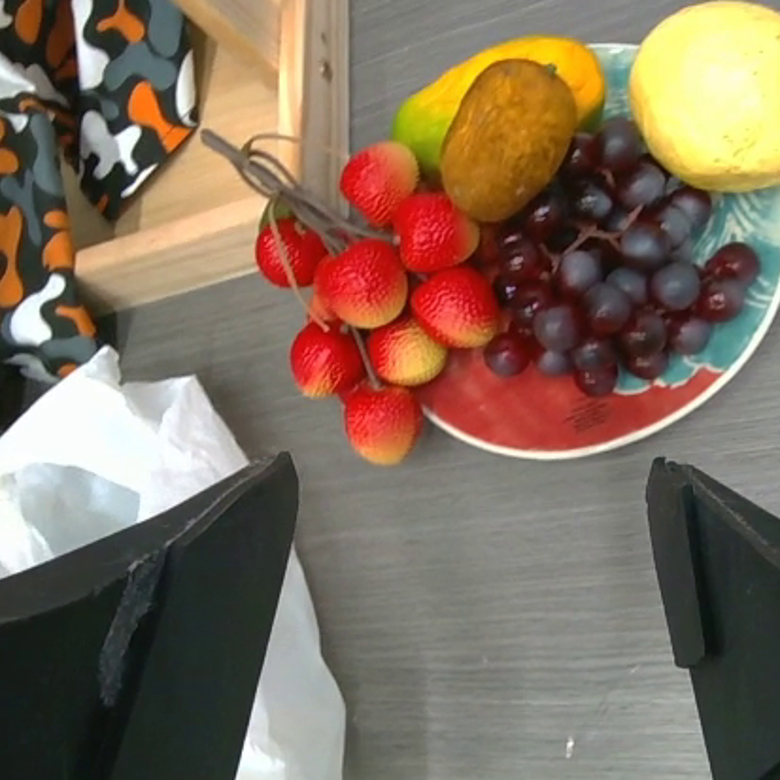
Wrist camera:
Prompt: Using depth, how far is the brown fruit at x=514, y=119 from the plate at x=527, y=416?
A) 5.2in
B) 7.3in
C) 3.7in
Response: A) 5.2in

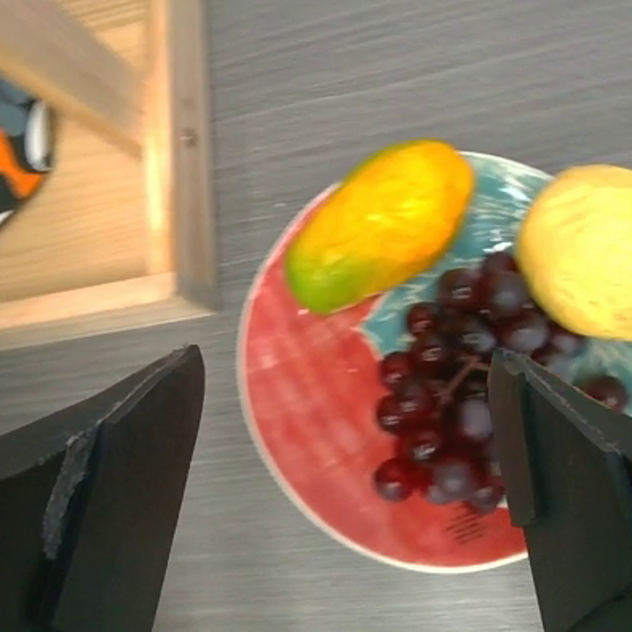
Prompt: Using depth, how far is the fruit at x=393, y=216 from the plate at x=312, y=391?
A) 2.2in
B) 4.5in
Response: B) 4.5in

